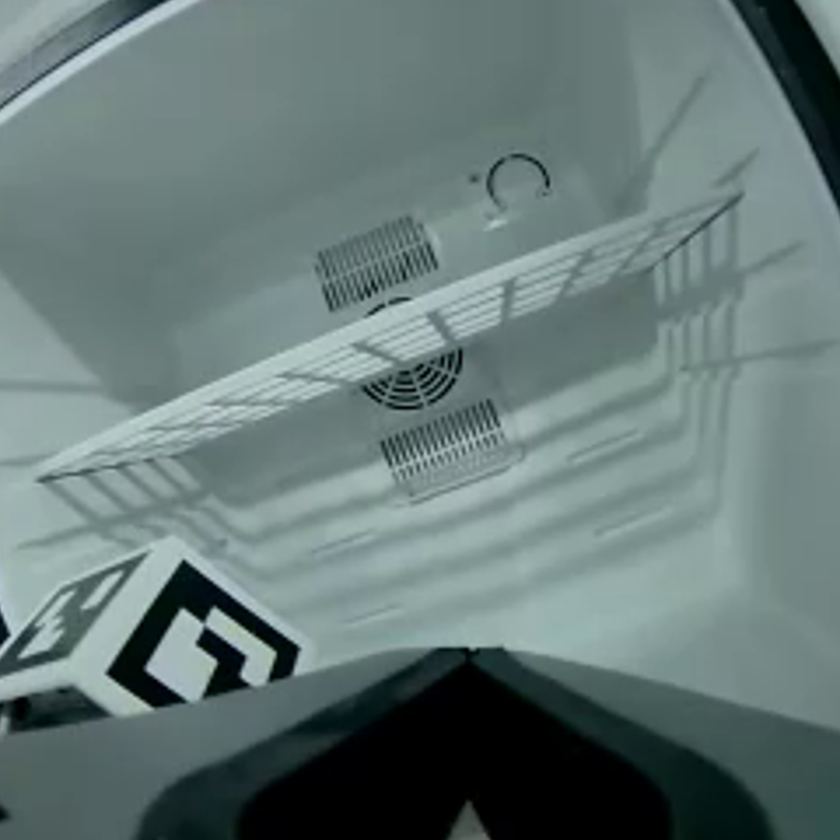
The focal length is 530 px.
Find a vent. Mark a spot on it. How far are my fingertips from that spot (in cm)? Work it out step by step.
Where the fingertips would meet: pixel (440, 638), depth ~ 10.7 cm
Vent: pixel (383, 260), depth ~ 38.5 cm
Ahead = object depth - fingertip depth = 38.5 - 10.7 = 27.8 cm
Right of the fingertips ~ -6.0 cm
Down from the fingertips ~ -15.0 cm
Straight-line distance = sqrt(ahead**2 + right**2 + down**2) = sqrt(27.8**2 + (-6.0)**2 + (-15.0)**2) = 32.2 cm
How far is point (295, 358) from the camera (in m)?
0.215
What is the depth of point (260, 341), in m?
0.386
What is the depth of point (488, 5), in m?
0.237
